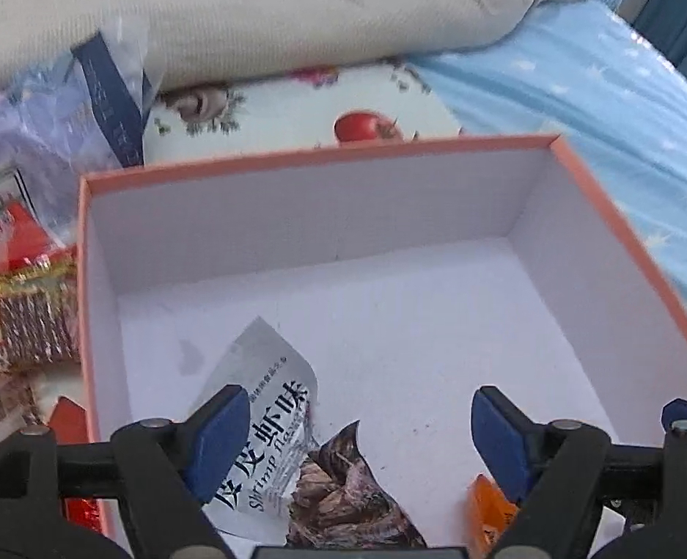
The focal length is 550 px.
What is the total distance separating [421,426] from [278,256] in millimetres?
157

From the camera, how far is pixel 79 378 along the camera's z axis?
33.5 cm

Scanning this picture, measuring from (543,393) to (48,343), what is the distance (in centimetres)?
35.2

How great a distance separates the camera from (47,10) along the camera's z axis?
45.1 cm

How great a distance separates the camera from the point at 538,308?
432 millimetres

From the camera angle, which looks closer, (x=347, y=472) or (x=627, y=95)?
(x=347, y=472)

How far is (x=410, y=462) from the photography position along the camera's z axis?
13.46 inches

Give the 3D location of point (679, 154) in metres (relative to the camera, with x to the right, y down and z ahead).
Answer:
(0.437, -0.162, 0.606)

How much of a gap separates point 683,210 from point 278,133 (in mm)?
452

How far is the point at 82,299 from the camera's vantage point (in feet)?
0.80

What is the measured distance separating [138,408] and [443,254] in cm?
26.5

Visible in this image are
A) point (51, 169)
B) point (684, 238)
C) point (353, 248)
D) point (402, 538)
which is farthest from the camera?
point (684, 238)

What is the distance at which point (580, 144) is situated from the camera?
0.56 meters

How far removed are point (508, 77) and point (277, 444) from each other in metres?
0.52

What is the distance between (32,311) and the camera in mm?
327

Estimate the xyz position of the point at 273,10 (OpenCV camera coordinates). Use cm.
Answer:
(-7.5, -28.0, 52.2)

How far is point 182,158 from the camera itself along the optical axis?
461 millimetres

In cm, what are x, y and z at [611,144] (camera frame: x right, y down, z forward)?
(31.1, -15.7, 57.0)

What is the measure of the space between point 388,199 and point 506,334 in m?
0.14

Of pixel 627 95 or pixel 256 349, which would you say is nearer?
pixel 256 349

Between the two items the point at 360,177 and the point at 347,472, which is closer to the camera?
the point at 347,472

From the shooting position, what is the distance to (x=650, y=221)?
0.51 metres

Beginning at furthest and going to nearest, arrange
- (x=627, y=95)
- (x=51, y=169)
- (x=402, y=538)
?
(x=627, y=95), (x=51, y=169), (x=402, y=538)
